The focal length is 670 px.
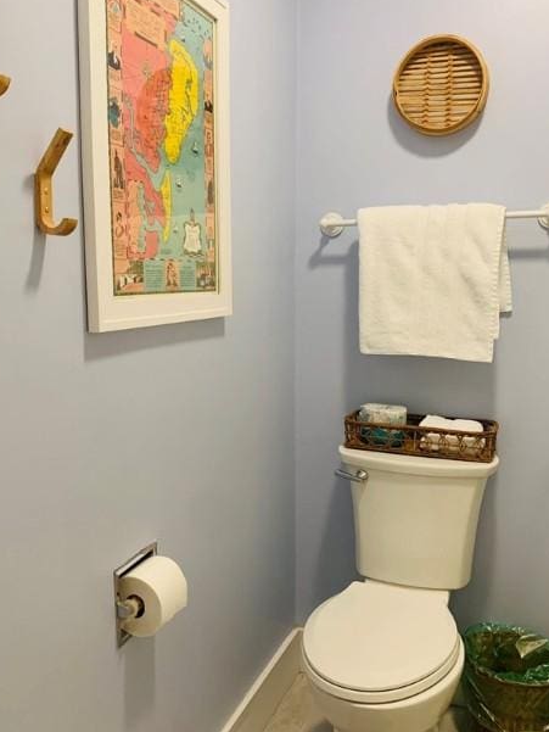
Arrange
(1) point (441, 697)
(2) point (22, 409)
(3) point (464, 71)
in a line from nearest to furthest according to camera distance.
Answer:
(2) point (22, 409), (1) point (441, 697), (3) point (464, 71)

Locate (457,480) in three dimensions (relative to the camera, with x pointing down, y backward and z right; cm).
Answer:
(31, -184, 49)

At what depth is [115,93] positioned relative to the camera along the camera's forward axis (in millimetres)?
1171

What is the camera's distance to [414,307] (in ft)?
6.14

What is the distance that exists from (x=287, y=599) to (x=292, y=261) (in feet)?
3.62

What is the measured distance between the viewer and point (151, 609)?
1.28 m

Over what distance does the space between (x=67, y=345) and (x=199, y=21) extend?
801mm

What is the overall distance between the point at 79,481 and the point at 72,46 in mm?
721

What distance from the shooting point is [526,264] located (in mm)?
1884

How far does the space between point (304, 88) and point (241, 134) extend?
18.3 inches

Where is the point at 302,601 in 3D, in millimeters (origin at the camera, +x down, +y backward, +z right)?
(789, -2292, 94)

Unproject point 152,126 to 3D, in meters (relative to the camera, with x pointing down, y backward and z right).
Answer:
(-0.47, -1.29, -0.24)

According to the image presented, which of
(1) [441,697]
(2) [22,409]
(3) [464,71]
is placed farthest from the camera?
(3) [464,71]

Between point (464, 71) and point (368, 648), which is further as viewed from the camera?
point (464, 71)

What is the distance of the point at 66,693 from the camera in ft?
3.77

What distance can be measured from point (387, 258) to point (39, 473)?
3.84ft

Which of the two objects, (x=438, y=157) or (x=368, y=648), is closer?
(x=368, y=648)

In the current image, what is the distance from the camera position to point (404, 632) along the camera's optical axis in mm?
1613

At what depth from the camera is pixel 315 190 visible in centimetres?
209

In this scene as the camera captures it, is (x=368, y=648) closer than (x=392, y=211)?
Yes

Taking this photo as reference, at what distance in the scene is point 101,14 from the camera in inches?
43.8

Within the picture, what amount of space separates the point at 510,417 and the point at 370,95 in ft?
3.41

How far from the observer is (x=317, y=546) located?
7.39 feet
